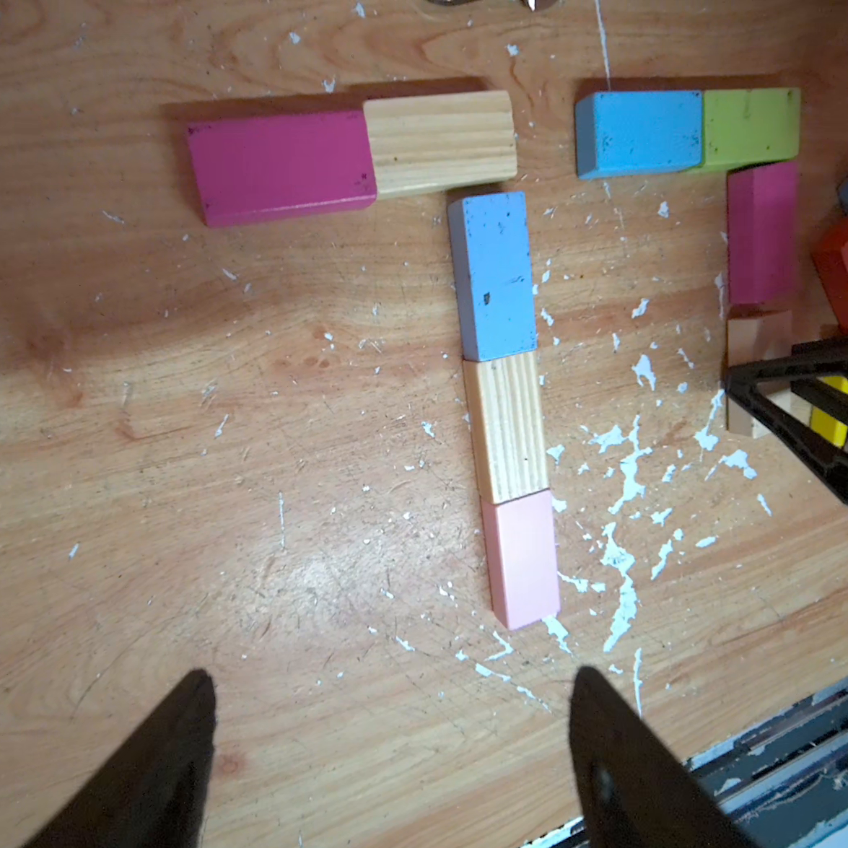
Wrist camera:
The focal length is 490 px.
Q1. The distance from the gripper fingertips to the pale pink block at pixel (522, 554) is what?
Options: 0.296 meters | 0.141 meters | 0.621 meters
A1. 0.141 meters

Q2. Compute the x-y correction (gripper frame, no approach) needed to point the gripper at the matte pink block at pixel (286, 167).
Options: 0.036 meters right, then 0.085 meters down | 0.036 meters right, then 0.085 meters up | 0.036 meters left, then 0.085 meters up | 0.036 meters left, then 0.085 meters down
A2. 0.036 meters left, then 0.085 meters up

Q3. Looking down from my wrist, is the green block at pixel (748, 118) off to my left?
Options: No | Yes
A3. No

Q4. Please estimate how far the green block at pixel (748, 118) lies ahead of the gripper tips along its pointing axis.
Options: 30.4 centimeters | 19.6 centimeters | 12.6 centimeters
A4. 19.6 centimeters

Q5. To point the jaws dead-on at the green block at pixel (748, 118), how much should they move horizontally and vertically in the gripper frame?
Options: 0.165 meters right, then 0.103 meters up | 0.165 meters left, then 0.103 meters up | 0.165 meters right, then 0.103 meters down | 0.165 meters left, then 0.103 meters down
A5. 0.165 meters right, then 0.103 meters up

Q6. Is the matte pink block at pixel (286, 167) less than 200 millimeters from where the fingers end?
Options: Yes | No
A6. Yes

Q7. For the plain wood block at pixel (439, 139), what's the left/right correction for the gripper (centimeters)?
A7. 1.8 centimeters right

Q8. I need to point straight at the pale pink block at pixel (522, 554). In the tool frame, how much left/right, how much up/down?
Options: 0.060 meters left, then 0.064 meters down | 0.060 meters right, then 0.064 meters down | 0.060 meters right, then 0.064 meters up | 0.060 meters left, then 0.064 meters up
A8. 0.060 meters right, then 0.064 meters down

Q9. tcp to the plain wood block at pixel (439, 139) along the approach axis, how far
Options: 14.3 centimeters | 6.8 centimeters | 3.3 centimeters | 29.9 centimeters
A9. 14.3 centimeters

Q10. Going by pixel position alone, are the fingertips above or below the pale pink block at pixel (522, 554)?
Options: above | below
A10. below

